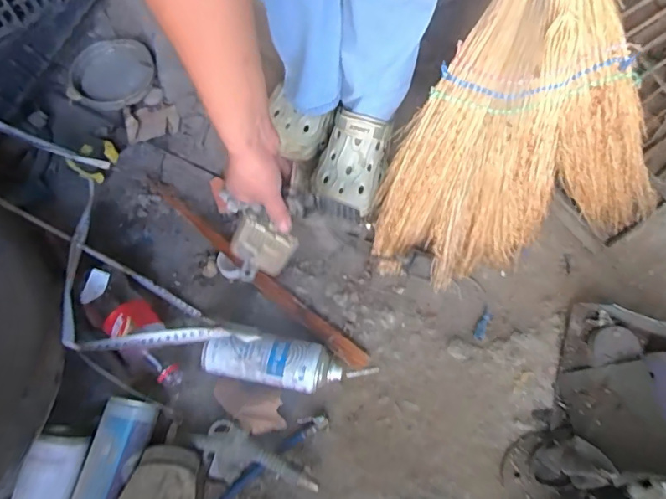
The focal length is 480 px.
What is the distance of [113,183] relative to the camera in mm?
814

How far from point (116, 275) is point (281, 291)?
9.57 inches

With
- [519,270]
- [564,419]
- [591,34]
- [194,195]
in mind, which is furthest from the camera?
[194,195]

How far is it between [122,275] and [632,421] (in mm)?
733

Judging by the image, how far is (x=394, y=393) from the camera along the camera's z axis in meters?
0.669

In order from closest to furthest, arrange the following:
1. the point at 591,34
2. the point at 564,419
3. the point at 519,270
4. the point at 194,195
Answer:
the point at 591,34, the point at 564,419, the point at 519,270, the point at 194,195

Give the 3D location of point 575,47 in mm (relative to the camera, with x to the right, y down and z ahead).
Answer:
(297, -248, 569)

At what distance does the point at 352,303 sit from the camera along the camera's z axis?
70.8 centimetres

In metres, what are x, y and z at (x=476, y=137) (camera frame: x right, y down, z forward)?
(0.193, -0.150, 0.633)

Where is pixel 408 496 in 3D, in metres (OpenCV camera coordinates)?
(0.099, 0.324, 0.623)

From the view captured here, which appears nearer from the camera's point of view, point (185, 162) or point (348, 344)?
point (348, 344)

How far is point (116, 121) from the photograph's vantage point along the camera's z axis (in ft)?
2.739

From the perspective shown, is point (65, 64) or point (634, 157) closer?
point (634, 157)

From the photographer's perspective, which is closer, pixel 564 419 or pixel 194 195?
pixel 564 419

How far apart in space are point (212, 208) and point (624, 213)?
665 mm

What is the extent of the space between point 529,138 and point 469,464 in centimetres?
45.2

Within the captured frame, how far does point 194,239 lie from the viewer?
0.787 meters

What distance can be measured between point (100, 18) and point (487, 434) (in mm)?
964

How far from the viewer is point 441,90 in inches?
23.42

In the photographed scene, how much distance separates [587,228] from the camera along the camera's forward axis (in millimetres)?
734

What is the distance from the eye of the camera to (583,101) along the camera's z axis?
62.0 cm

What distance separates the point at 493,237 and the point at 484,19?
31.3 centimetres

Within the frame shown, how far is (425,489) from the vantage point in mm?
624
